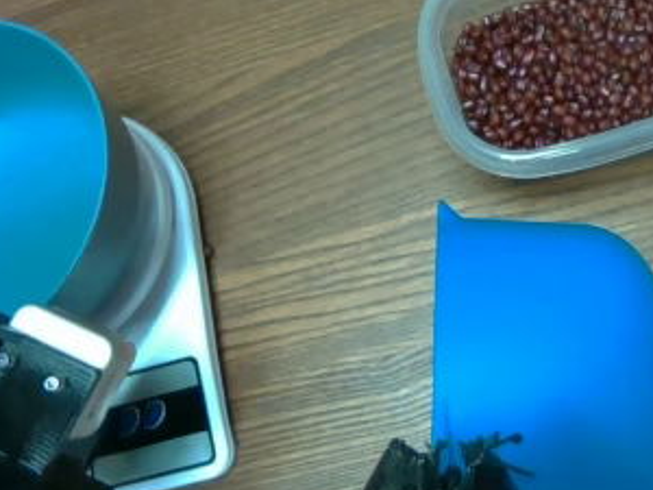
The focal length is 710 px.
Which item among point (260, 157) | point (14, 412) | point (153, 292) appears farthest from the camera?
point (260, 157)

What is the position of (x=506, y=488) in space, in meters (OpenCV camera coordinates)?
(0.020, 0.027, 0.076)

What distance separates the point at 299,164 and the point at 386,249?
7.4 cm

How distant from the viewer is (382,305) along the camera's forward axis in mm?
386

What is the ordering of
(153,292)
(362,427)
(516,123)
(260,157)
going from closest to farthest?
(516,123), (362,427), (153,292), (260,157)

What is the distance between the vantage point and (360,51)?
42.6 centimetres

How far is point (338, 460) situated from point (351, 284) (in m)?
0.093

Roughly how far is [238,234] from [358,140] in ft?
0.285

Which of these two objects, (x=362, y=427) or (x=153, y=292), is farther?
(x=153, y=292)

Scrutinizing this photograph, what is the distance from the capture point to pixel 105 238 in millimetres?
341

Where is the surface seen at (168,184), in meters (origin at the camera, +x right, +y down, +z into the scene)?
(-0.083, -0.034, 0.407)

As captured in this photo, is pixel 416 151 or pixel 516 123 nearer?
pixel 516 123

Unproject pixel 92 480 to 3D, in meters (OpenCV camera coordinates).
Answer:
(-0.091, 0.094, 0.306)

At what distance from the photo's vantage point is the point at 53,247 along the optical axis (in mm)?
410

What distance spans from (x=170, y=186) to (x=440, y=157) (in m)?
0.150

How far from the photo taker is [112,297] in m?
0.381

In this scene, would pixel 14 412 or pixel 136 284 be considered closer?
pixel 14 412

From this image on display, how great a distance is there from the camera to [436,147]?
1.304ft

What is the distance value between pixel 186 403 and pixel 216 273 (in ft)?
0.245

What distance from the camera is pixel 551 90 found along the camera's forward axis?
33.3cm

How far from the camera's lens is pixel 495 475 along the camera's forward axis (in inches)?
3.13

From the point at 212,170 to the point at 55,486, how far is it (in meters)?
0.200

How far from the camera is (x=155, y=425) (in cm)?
38.9
